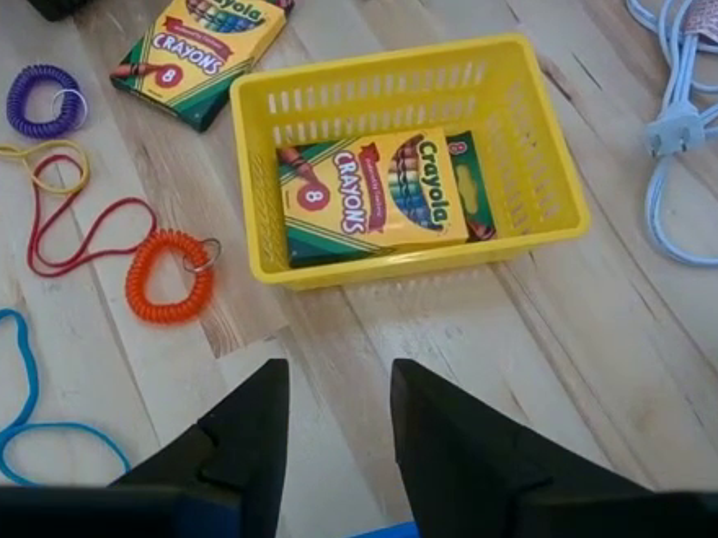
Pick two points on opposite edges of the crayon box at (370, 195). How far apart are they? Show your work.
Physical size ≈ 9.6 cm
Edges: (283, 209), (455, 183)
Size in pixels = sqrt((455 - 283)^2 + (209 - 183)^2) = 174 px
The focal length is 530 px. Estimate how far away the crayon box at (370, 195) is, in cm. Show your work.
Distance from the camera = focal length * physical size / size in pixels = 530 * 9.6 / 174 = 29.2 cm
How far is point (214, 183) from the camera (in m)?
0.32
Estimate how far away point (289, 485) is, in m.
0.26
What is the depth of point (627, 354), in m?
0.27
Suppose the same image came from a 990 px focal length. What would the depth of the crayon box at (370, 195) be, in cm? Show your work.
Distance from the camera = focal length * physical size / size in pixels = 990 * 9.6 / 174 = 54.6 cm
